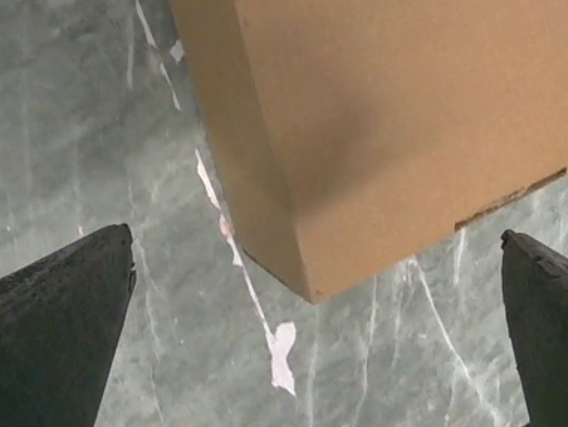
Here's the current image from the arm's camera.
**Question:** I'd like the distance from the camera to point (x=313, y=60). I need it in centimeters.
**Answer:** Approximately 19.3 cm.

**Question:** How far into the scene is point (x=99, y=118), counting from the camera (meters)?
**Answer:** 0.230 m, roughly.

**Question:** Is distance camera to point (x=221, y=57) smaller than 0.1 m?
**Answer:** No

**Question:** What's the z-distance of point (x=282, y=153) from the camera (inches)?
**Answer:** I'd say 7.6 in.

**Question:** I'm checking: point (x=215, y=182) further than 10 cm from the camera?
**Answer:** Yes

